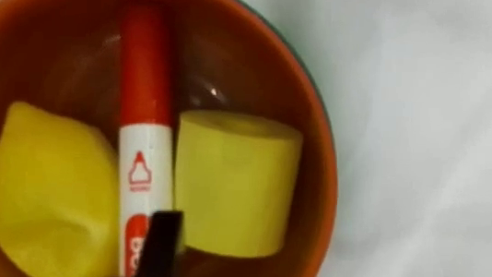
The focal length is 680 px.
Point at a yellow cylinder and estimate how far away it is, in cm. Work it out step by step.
Location: (239, 181)
Edges: (224, 256), (243, 114)
Span in pixels = √((243 - 224)² + (256 - 114)²) = 143 px
Real span ≈ 4.4 cm
Depth = focal length · real span / span in pixels = 680 · 4.4 / 143 = 20.9 cm
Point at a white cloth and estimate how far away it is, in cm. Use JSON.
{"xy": [489, 66], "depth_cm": 23.7}
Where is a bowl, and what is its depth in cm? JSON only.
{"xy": [46, 20], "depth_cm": 20.3}
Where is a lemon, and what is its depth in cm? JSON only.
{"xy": [52, 197], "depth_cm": 19.9}
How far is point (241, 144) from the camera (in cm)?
19.3
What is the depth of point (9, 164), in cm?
20.3
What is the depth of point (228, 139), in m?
0.19
